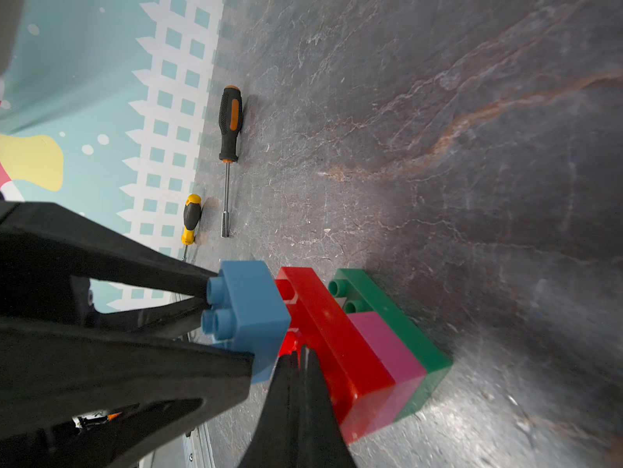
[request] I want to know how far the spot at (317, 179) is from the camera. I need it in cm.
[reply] 20.8 cm
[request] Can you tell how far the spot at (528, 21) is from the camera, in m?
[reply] 0.105 m
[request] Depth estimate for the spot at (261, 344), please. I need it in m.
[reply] 0.090 m
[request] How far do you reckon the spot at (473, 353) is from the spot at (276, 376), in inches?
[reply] 3.2 in
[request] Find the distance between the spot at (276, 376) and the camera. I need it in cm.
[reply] 8.1 cm
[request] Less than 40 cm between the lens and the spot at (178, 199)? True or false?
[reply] false
